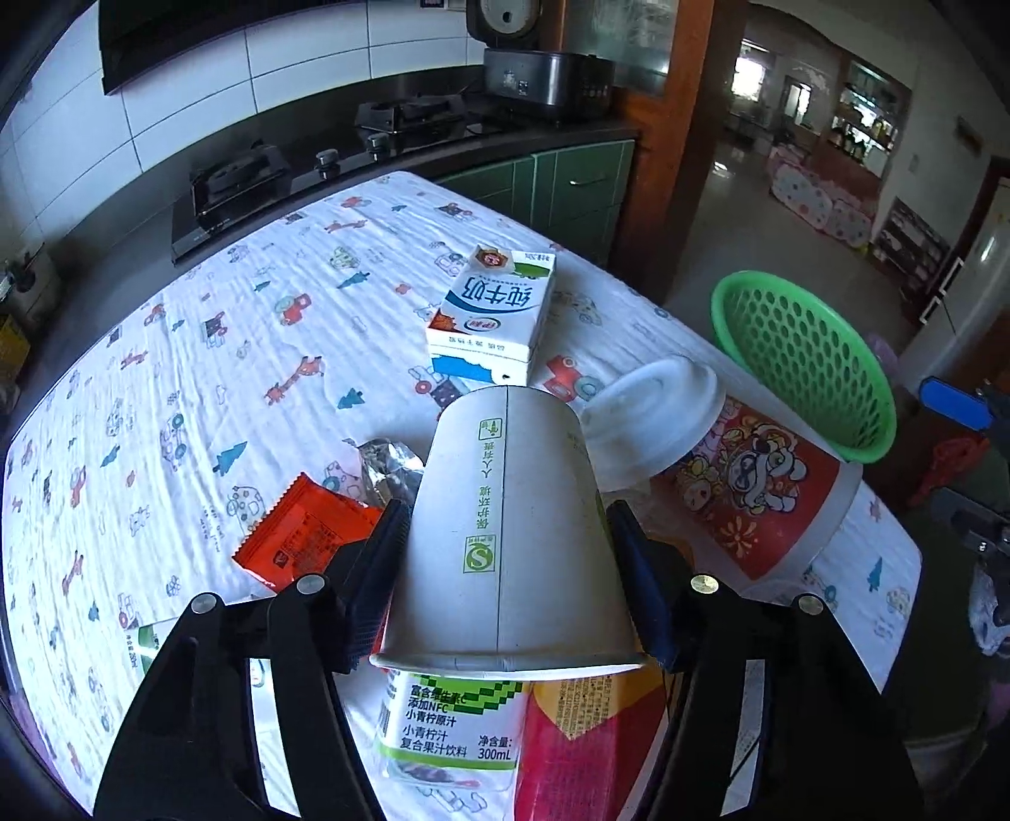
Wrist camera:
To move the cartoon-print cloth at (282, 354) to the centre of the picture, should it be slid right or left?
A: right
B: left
A
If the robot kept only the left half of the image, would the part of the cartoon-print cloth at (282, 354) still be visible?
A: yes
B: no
A
